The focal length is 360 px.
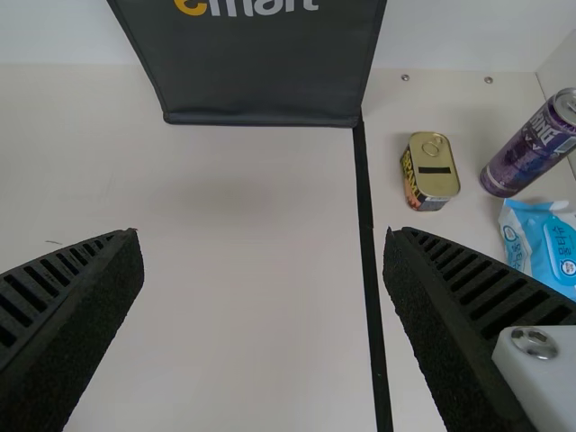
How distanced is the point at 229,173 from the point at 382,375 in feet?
1.066

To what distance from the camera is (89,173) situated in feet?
1.646

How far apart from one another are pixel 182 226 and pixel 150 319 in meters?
0.122

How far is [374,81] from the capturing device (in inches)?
22.90

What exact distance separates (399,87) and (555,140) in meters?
0.260

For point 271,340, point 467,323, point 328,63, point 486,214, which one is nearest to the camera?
point 467,323

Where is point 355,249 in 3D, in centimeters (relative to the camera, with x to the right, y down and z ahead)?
(8.6, 4.4, 45.9)

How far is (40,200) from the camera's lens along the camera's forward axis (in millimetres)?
483

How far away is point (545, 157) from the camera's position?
1.314 feet

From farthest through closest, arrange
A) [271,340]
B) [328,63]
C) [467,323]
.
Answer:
[328,63] → [271,340] → [467,323]

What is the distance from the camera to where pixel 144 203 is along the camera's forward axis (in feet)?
1.582

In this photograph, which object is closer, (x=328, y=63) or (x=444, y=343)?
(x=444, y=343)

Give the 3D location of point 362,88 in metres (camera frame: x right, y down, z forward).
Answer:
(0.100, -0.172, 0.478)

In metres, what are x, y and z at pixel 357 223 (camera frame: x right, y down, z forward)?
(0.092, 0.011, 0.474)

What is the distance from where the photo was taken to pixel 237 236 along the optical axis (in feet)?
1.522

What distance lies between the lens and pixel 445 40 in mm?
545

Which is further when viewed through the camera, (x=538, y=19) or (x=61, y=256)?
(x=538, y=19)

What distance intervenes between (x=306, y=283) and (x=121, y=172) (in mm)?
306

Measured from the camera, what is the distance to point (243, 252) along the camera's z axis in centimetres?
45.5

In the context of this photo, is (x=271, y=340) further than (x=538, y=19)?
No

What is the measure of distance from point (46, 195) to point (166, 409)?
0.332 metres

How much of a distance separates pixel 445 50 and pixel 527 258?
0.350m

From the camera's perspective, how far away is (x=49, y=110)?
0.549 meters
